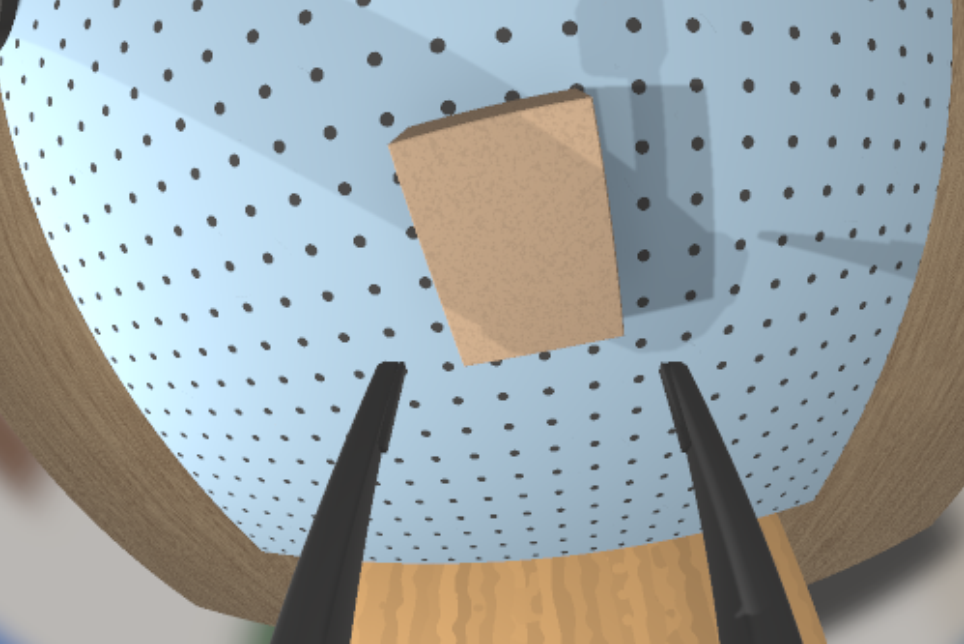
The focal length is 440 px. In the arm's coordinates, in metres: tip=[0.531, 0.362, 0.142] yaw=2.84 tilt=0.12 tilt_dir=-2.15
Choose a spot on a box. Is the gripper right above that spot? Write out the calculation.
Box: pixel (514, 225)
Going straight down, the gripper lands at: (523, 261)
Offset right in the picture ~ -0.004 m
Offset up in the picture ~ 0.017 m
Picture right, in the arm's axes = (cos(yaw), sin(yaw)) = (cos(2.84), sin(2.84)) = (-0.955, 0.297)
Picture up, in the arm's axes = (-sin(yaw), cos(yaw)) = (-0.297, -0.955)
Move = offset right * picture right + offset up * picture up = -0.004 * (-0.955, 0.297) + 0.017 * (-0.297, -0.955) = (-0.001, -0.017) m
Target = tip + move = (0.531, 0.362) + (-0.001, -0.017) = (0.530, 0.345) m
Length of the move = sqrt((-0.001)**2 + (-0.017)**2) = 0.017 m
Lined up (within 0.02 m)? 0.017 < 0.02, so yes
